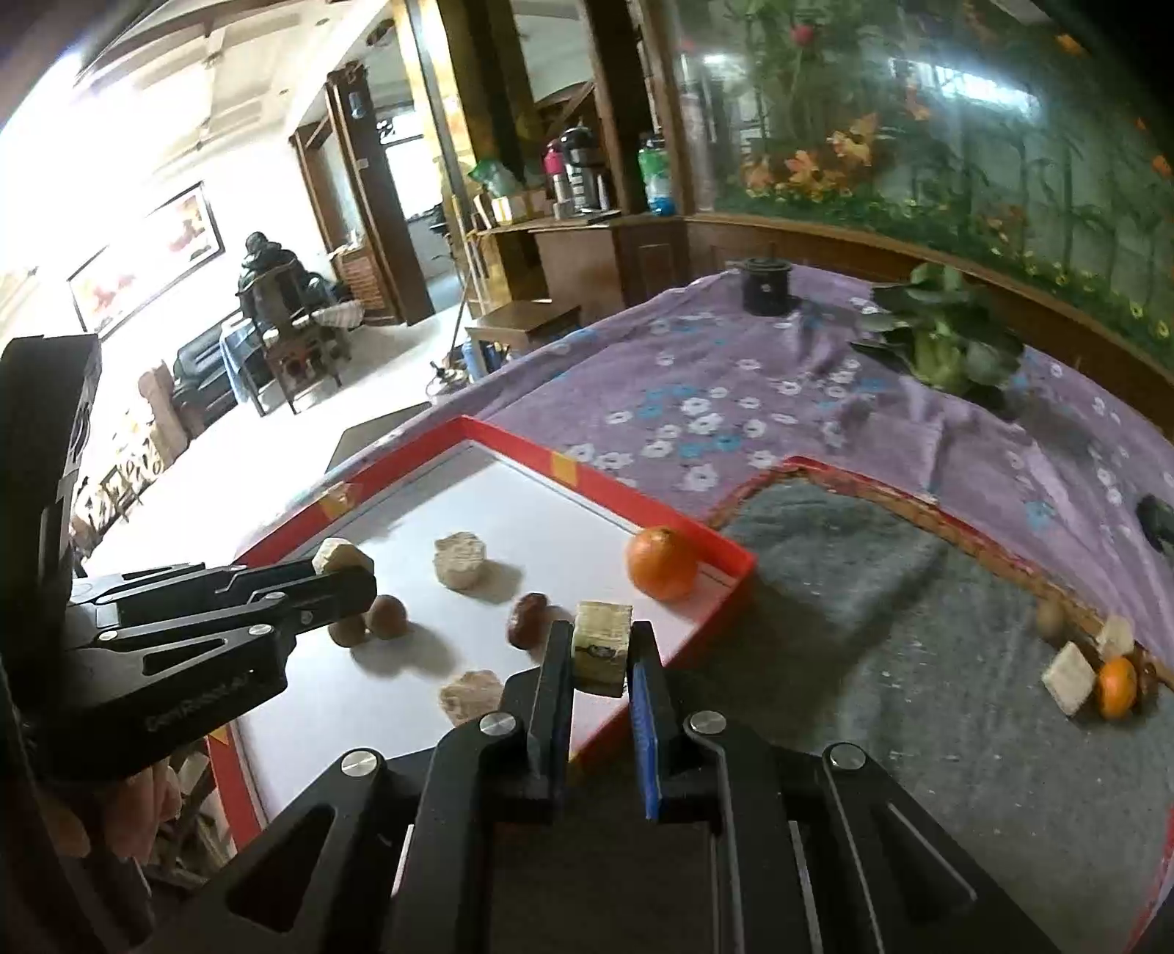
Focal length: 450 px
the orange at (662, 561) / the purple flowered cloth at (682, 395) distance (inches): 8.3
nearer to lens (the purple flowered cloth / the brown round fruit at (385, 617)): brown round fruit
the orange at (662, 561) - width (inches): 1.3
